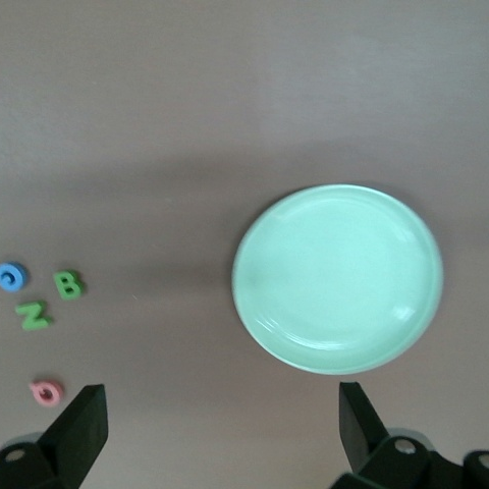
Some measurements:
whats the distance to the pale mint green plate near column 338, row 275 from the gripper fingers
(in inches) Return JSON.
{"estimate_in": 10.3}
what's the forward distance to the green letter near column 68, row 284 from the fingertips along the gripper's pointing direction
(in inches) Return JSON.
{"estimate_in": 10.4}
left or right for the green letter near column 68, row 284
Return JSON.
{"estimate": "left"}
